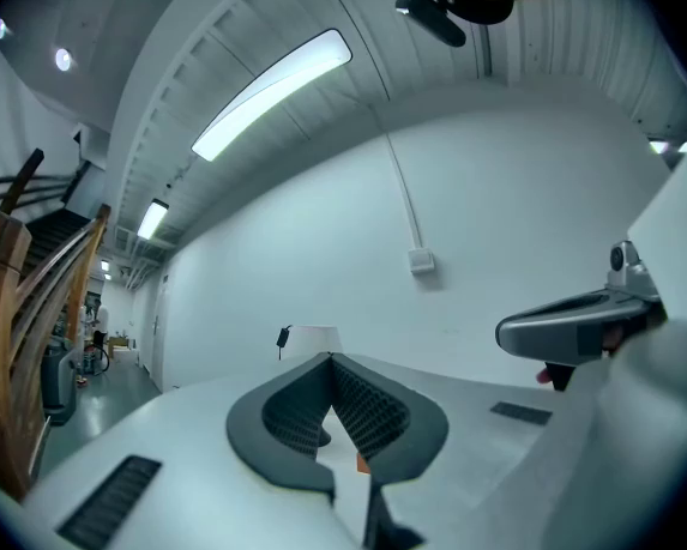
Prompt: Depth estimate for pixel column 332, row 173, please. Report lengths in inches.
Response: 40.0

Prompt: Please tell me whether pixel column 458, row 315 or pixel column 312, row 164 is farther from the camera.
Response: pixel column 312, row 164

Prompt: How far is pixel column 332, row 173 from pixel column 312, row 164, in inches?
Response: 9.8

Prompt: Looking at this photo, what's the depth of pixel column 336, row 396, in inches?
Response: 4.0

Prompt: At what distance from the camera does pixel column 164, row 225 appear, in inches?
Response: 81.3

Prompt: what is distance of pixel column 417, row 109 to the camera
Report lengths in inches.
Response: 33.4

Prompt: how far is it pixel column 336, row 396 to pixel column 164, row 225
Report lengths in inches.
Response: 139.7

